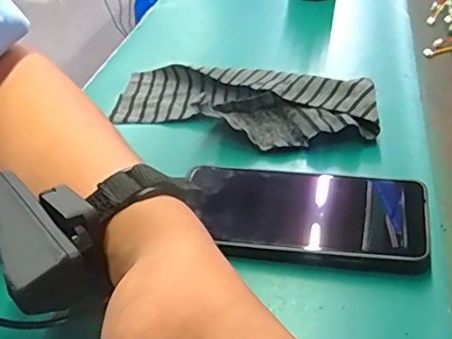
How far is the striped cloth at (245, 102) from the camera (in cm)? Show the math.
Edges: (118, 97), (378, 119)
Real size: about 21.8 cm
Size in pixels = sqrt((378 - 118)^2 + (119 - 97)^2) = 261 px
Focal length: about 510 px
Distance from the camera = focal length * real size / size in pixels = 510 * 21.8 / 261 = 42.6 cm
